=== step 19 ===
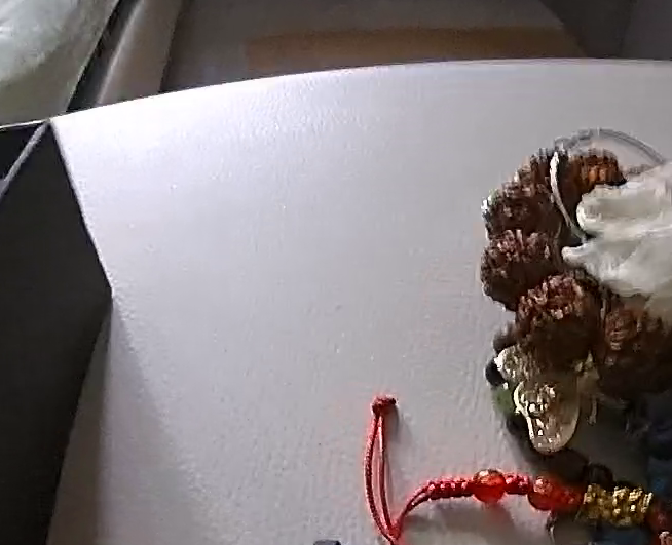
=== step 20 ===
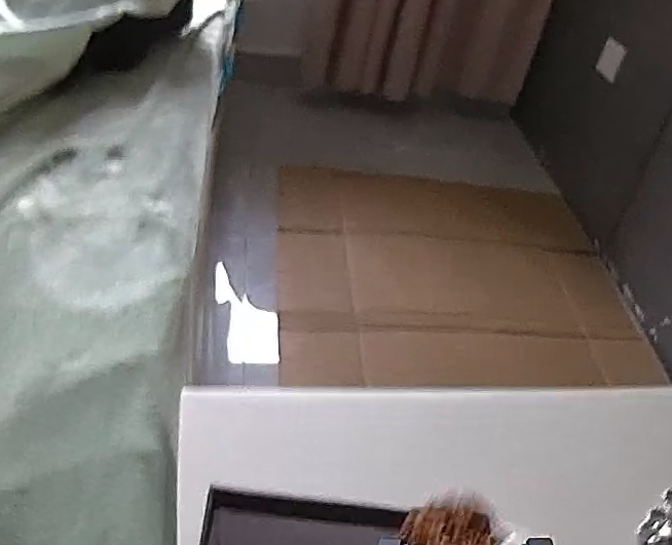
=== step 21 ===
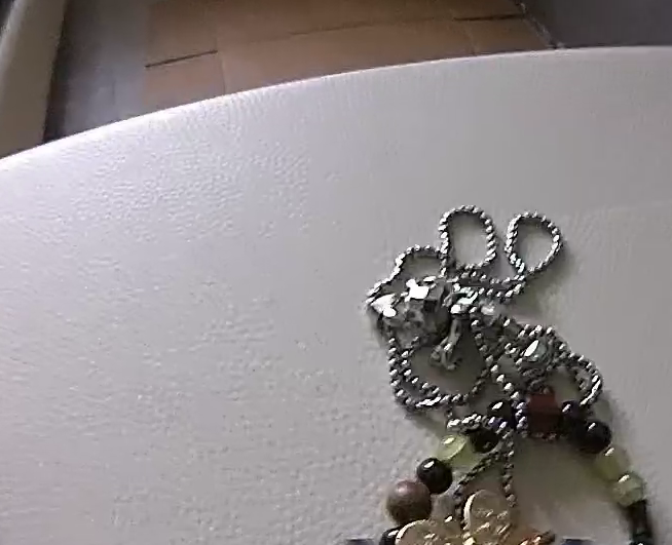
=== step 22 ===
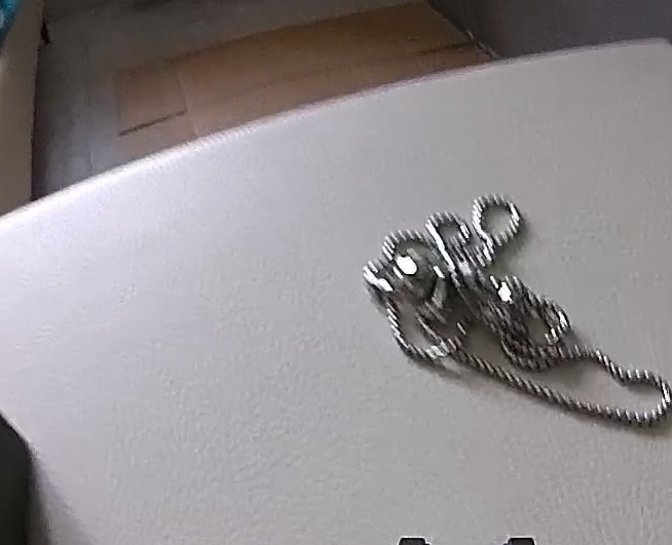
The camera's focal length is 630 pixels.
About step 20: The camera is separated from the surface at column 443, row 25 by 150.8 cm.
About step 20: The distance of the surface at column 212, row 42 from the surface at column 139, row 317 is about 52.6 cm.
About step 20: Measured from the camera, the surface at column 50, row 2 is 58.8 cm away.
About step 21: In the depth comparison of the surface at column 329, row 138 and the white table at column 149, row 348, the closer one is the white table at column 149, row 348.
